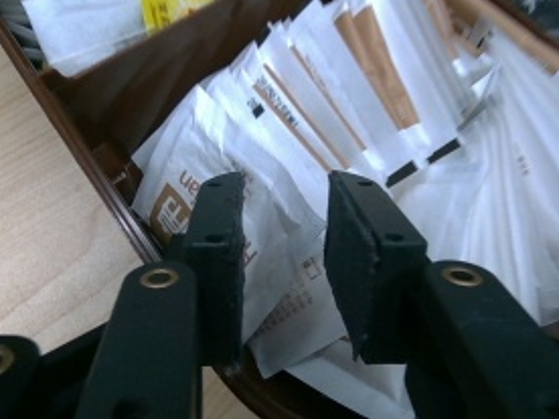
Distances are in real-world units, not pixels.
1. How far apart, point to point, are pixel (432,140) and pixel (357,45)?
0.037 m
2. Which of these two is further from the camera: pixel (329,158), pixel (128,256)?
Pixel (128,256)
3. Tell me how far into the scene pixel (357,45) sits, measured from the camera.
0.134 m
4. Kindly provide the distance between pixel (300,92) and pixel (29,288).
0.113 m
